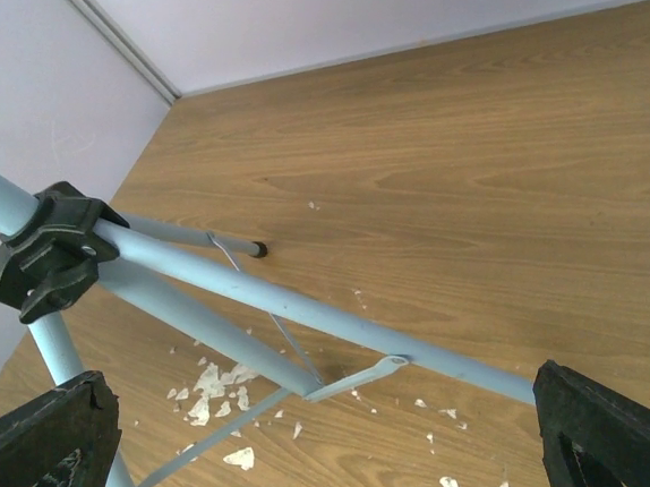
From where this photo was taken, how far away is pixel [265, 296] in m? -> 0.202m
Say the depth of pixel [301, 261]. Give it in m. -> 0.482m
Find the depth of pixel [87, 476]. Give it in m. -> 0.083m
How much extra depth does pixel [338, 193] have over pixel [400, 246] in m? -> 0.082m
Which has the larger distance to the camera, pixel [283, 96] or pixel [606, 398]? -> Pixel [283, 96]
